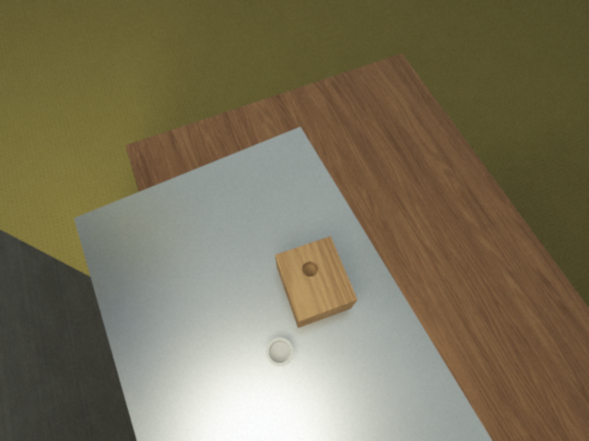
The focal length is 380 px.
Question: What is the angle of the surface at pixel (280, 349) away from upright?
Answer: approx. 90°

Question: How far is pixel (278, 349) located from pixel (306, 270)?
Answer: approx. 119 millimetres

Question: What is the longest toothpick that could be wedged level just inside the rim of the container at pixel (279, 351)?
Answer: approx. 30 millimetres

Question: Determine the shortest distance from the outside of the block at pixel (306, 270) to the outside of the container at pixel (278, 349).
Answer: approx. 23 millimetres

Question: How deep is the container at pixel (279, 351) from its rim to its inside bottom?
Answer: approx. 12 millimetres

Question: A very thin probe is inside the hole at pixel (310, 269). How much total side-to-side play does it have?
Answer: approx. 22 millimetres

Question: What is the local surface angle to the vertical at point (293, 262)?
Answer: approx. 90°

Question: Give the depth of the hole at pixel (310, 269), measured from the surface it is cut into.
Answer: approx. 15 millimetres

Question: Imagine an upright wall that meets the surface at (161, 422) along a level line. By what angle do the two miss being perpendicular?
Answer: approx. 0°

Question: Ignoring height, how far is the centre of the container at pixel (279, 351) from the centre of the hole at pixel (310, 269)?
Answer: approx. 112 millimetres

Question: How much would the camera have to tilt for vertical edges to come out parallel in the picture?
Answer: approx. 67°

